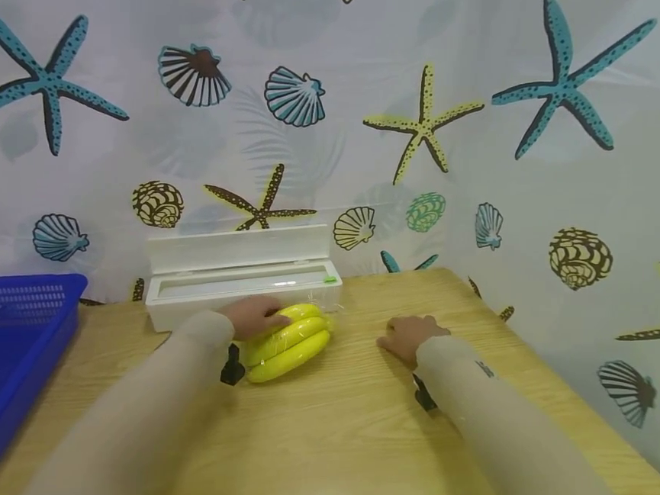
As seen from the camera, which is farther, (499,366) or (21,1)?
(499,366)

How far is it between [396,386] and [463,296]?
0.995ft

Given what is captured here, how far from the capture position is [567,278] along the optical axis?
0.57m

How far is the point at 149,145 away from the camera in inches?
22.08

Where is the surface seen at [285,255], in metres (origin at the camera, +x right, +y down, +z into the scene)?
(-0.087, 0.017, 0.743)

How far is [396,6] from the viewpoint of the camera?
551 mm

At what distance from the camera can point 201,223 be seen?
26.23 inches

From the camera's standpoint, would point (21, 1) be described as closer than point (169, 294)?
Yes

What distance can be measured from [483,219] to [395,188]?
16.4cm

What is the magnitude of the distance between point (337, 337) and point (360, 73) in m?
0.49

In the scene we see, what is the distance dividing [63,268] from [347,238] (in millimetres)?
520

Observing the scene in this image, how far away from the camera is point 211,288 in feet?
2.24

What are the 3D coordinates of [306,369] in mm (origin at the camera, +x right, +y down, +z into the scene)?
(-39, 213, 609)

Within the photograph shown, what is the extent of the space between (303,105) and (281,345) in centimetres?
41.0

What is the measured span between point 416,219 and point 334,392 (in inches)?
15.90

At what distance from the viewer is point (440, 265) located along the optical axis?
0.88 metres

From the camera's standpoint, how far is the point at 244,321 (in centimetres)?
52.0

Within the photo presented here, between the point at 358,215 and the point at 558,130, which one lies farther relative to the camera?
the point at 358,215

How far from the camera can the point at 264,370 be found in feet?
1.88

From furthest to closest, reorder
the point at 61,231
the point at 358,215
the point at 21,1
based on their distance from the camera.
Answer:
the point at 358,215 → the point at 61,231 → the point at 21,1

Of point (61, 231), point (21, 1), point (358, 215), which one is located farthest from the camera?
point (358, 215)

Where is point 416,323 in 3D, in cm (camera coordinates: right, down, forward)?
(13.9, 13.6, 64.1)

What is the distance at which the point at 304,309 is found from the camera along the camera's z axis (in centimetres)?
60.5
